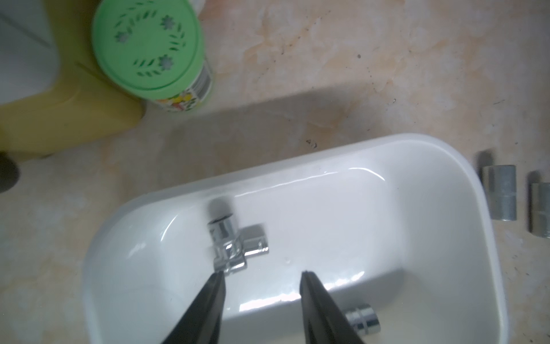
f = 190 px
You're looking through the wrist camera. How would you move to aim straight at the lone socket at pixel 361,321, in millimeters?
Correction is 86 millimetres to the right and 105 millimetres down.
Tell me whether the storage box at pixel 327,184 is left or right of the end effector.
Right, that's it.
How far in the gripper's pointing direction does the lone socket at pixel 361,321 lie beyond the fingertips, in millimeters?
36 millimetres ahead.
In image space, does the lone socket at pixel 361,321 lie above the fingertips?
No.
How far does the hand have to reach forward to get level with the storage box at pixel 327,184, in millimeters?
Approx. 92 millimetres.
